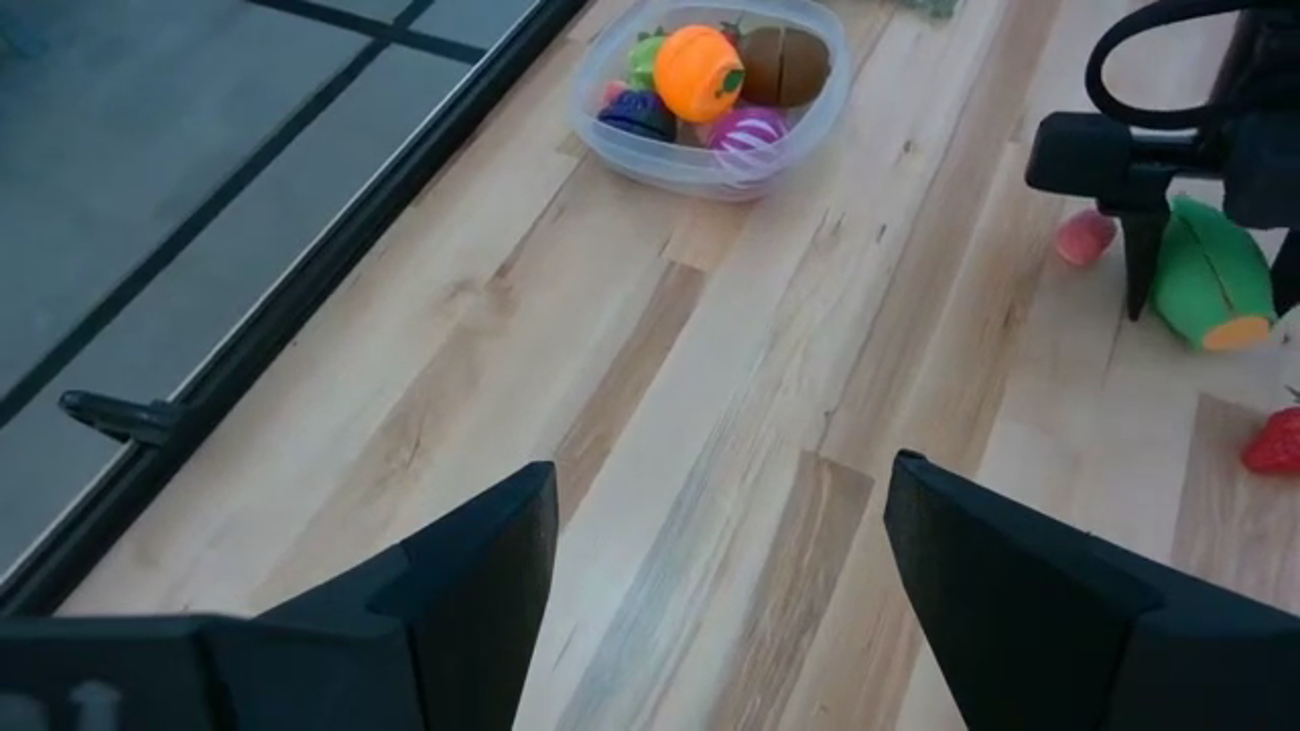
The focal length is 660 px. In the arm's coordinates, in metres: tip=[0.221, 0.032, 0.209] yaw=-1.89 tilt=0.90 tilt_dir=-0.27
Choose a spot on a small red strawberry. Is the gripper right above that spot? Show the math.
Small red strawberry: at (1270, 455)
Spot straight below the gripper: (711, 672)
Gap right in the picture ≈ 0.265 m
Gap up in the picture ≈ 0.088 m
Picture right, in the arm's axes = (cos(yaw), sin(yaw)) = (cos(-1.89), sin(-1.89)) = (-0.314, -0.949)
Picture up, in the arm's axes = (-sin(yaw), cos(yaw)) = (0.949, -0.314)
Move = gap right × picture right + gap up × picture up = 0.265 × (-0.314, -0.949) + 0.088 × (0.949, -0.314) = (0.000, -0.279) m
Goal = tip + move = (0.221, 0.032) + (0.000, -0.279) = (0.221, -0.247) m
Length of the move = √(0.000² + (-0.279)²) = 0.279 m
Lined up (within 0.02 m)? 0.279 ≥ 0.02, so no
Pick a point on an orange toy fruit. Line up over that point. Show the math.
Orange toy fruit: at (697, 61)
Spot straight below the gripper: (711, 672)
Gap right in the picture ≈ 0.004 m
Gap up in the picture ≈ 0.323 m
Picture right, in the arm's axes = (cos(yaw), sin(yaw)) = (cos(-1.89), sin(-1.89)) = (-0.314, -0.949)
Picture up, in the arm's axes = (-sin(yaw), cos(yaw)) = (0.949, -0.314)
Move = gap right × picture right + gap up × picture up = 0.004 × (-0.314, -0.949) + 0.323 × (0.949, -0.314) = (0.305, -0.105) m
Goal = tip + move = (0.221, 0.032) + (0.305, -0.105) = (0.526, -0.073) m
Length of the move = √(0.305² + (-0.105)²) = 0.323 m
Lined up before moving (within 0.02 m)? 0.323 ≥ 0.02, so no
